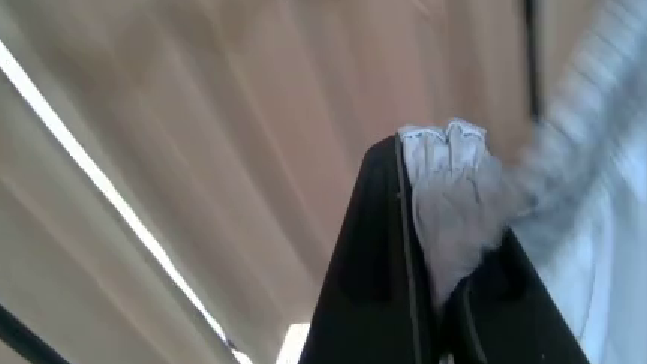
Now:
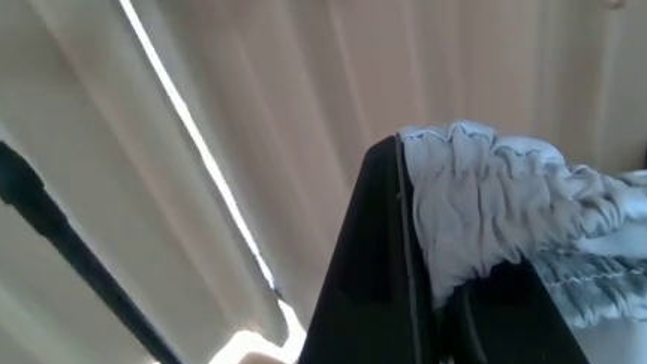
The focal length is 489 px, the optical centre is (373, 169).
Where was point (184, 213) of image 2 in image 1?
[119, 280]
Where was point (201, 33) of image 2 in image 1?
[106, 101]
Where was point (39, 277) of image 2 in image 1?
out of view
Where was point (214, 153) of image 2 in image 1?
[139, 214]
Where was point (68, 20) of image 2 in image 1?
out of view
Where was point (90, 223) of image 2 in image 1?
[19, 310]
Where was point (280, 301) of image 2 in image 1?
[235, 351]
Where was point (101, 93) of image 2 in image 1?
[11, 175]
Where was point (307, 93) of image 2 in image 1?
[222, 141]
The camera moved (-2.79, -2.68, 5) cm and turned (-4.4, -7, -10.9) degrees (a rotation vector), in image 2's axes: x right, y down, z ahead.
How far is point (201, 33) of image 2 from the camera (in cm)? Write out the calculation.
Same point in image 1: (106, 101)
Lens distortion: small
With the camera's turn undone = (106, 101) rotated by (4.4, 7, 10.9) degrees = (195, 25)
Disparity in y = 25 - 33 = -8 px, too small to triangulate
Depth ≈ 68.5 cm
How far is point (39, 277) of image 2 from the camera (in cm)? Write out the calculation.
Same point in image 1: out of view, so can't triangulate
Depth ≈ 82.9 cm
